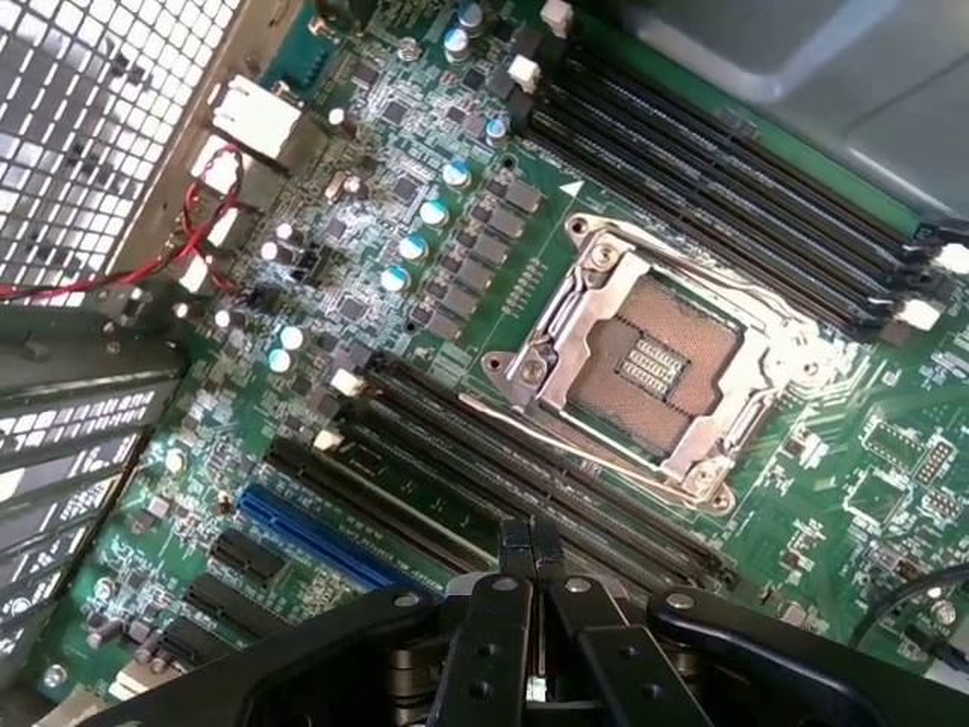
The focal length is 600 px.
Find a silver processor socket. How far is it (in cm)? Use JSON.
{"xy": [653, 370], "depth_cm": 20.6}
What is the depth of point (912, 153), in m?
0.176
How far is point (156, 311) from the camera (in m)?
0.211
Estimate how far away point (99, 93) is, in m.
0.142
